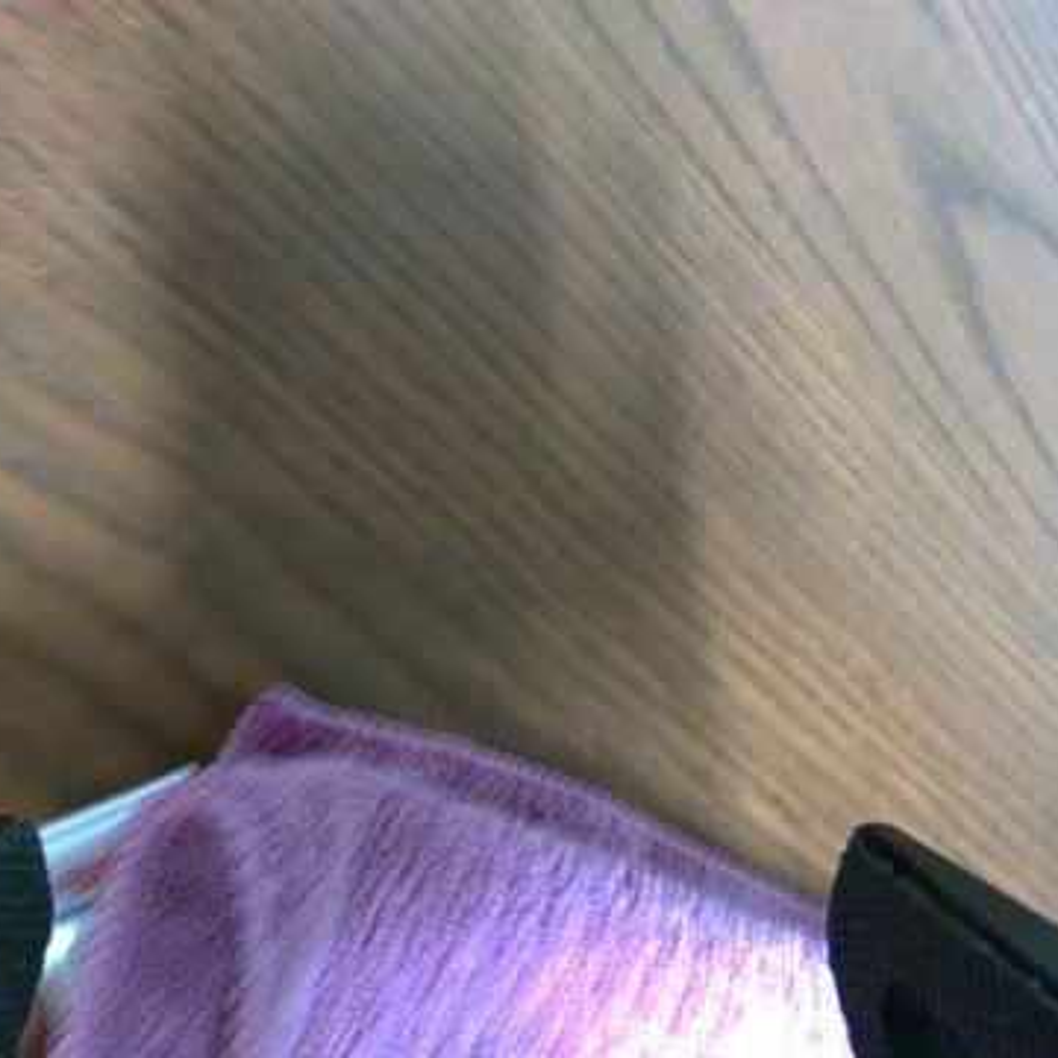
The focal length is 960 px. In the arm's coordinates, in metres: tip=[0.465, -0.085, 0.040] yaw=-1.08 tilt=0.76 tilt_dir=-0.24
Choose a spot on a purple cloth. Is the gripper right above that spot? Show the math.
Purple cloth: at (386, 894)
Where the gripper would land: (245, 791)
Gap right in the image ~ 0.024 m
Gap up in the image ~ -0.017 m
Image right, in the arm's axes = (cos(yaw), sin(yaw)) = (cos(-1.08), sin(-1.08)) = (0.471, -0.882)
Image up, in the arm's axes = (-sin(yaw), cos(yaw)) = (0.882, 0.471)
Move = gap right * image right + gap up * image up = 0.024 * (0.471, -0.882) + (-0.017) * (0.882, 0.471) = (-0.004, -0.029) m
New position = tip + move = (0.465, -0.085) + (-0.004, -0.029) = (0.461, -0.114) m
Distance to move = sqrt((-0.004)**2 + (-0.029)**2) = 0.029 m
Lined up (within 0.02 m)? 0.029 >= 0.02, so no
